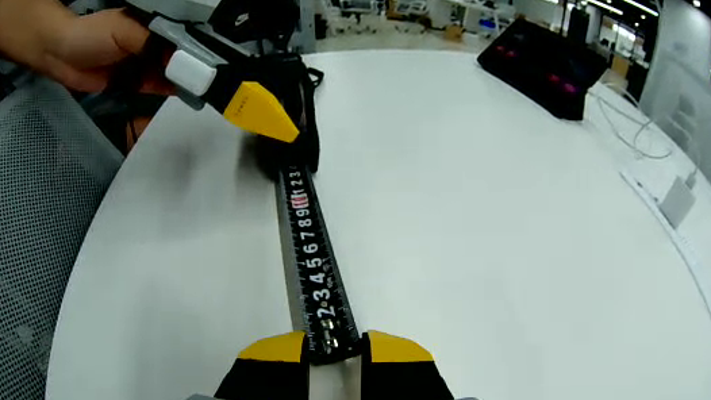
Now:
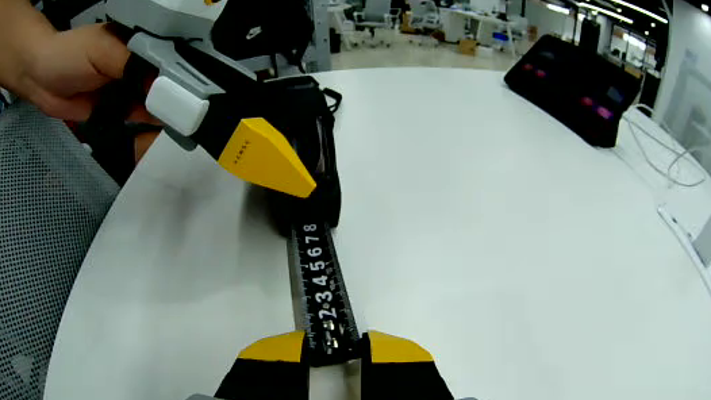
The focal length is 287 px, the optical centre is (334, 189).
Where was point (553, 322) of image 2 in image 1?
[512, 254]
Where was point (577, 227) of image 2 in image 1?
[537, 182]
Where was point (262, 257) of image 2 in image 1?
[258, 201]
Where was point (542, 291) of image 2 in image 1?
[501, 229]
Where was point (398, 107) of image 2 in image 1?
[376, 83]
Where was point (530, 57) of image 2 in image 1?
[503, 39]
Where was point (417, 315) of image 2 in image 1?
[387, 241]
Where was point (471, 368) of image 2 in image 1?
[436, 285]
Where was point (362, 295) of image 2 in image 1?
[342, 226]
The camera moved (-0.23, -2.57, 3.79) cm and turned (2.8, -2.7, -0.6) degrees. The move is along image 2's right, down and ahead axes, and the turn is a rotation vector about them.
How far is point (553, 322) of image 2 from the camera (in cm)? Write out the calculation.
Same point in image 1: (512, 254)
Lens distortion: too large to triangulate
Depth by eye ≈ 12.2 cm
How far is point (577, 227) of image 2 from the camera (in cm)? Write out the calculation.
Same point in image 1: (537, 182)
Lens distortion: too large to triangulate
Depth by eye ≈ 17.6 cm
